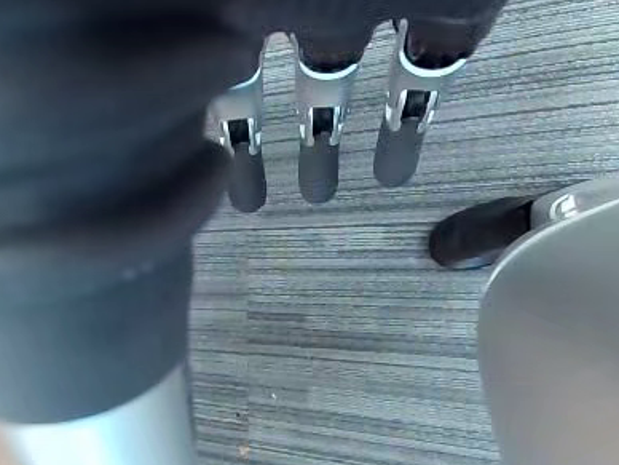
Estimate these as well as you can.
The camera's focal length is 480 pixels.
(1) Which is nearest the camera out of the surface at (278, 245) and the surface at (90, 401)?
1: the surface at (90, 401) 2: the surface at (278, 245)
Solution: 1
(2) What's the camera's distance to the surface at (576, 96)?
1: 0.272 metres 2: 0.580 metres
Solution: 2
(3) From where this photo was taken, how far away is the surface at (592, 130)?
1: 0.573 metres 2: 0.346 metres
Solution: 1
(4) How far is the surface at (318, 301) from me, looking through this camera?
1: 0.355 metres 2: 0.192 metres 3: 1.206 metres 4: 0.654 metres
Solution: 4
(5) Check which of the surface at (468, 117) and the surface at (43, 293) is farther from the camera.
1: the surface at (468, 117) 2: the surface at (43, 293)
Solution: 1
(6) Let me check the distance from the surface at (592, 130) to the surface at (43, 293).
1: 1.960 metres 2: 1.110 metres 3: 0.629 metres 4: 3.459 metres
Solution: 3
